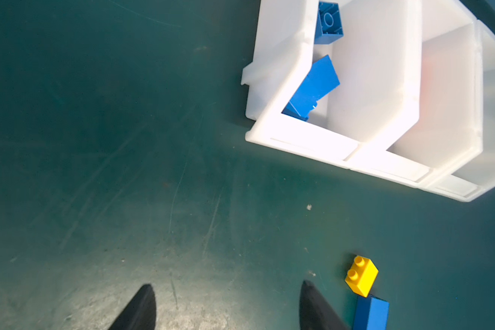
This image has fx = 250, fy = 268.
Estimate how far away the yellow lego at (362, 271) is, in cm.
24.3
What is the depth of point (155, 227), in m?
0.185
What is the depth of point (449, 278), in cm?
36.6
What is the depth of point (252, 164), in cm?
22.5
